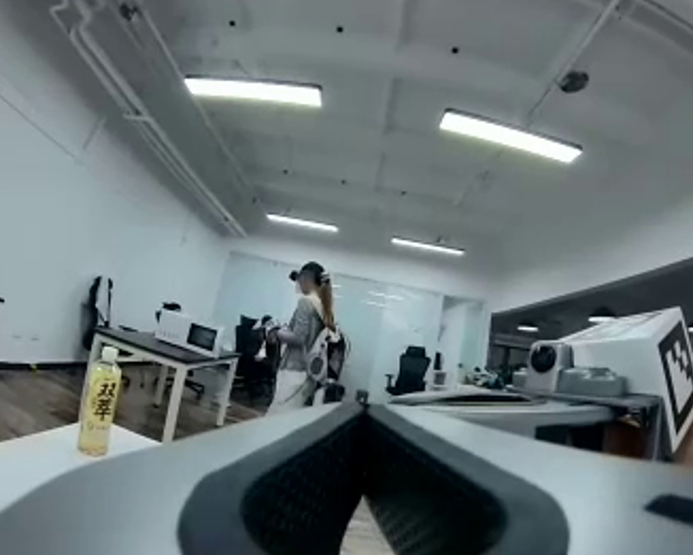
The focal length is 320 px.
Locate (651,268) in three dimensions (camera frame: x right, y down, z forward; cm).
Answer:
(314.6, -3.9, 254.0)

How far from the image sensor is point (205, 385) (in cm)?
404.1

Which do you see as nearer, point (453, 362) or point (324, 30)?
point (324, 30)

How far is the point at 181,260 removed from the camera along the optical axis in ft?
16.368

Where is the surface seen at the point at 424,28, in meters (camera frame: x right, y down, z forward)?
(0.644, -2.114, 2.237)

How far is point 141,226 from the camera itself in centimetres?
384.4

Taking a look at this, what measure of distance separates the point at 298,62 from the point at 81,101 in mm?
2254

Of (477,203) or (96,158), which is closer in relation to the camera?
(96,158)

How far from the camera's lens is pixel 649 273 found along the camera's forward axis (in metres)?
2.571

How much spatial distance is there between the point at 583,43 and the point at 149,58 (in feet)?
12.150

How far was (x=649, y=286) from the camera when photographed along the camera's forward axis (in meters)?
2.807

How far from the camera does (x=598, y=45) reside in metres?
1.817

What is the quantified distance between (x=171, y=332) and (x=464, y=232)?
5.369m

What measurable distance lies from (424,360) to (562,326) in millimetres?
4001

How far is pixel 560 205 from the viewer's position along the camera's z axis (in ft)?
13.939

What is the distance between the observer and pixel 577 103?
2.483m

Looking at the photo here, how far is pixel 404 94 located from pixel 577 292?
337.3 cm

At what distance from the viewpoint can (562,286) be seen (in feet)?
13.333

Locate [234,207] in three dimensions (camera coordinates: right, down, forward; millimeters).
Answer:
(-2172, -1344, 5981)

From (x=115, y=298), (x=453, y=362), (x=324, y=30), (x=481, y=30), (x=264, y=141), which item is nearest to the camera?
(x=481, y=30)

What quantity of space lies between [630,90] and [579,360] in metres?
3.610

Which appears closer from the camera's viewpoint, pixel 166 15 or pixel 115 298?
pixel 166 15

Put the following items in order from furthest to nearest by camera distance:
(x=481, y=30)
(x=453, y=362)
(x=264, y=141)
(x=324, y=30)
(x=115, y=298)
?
1. (x=453, y=362)
2. (x=264, y=141)
3. (x=115, y=298)
4. (x=324, y=30)
5. (x=481, y=30)
